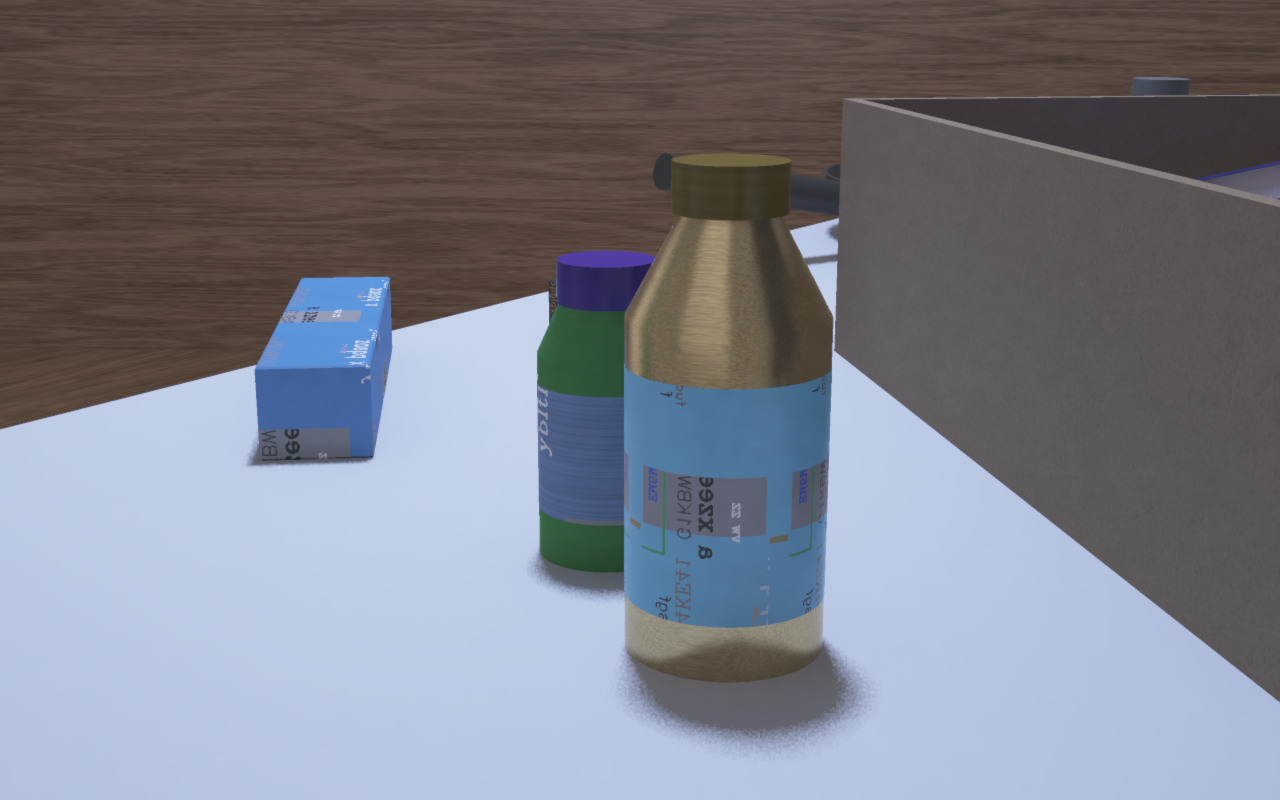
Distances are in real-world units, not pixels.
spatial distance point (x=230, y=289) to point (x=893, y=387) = 389.0 centimetres.
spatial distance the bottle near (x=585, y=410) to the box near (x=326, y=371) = 15.3 centimetres.
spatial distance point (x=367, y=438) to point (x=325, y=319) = 9.0 centimetres.
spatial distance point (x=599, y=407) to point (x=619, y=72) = 379.6 centimetres.
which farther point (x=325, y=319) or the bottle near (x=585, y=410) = Point (x=325, y=319).
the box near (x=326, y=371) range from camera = 58.3 centimetres.
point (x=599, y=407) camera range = 46.6 centimetres.
